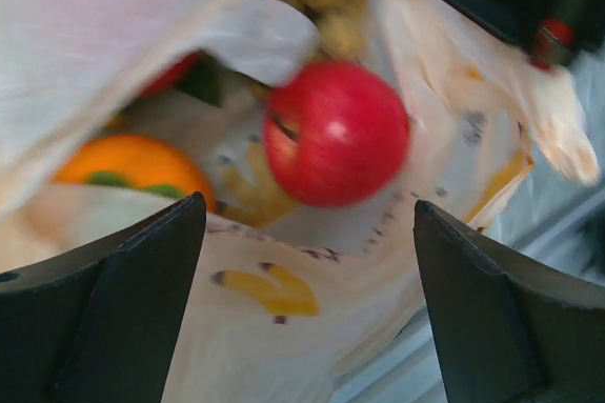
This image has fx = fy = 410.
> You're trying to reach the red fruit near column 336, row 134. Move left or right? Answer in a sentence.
With the gripper as reference, the red fruit near column 336, row 134 sits to the right.
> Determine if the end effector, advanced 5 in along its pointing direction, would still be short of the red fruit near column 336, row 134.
no
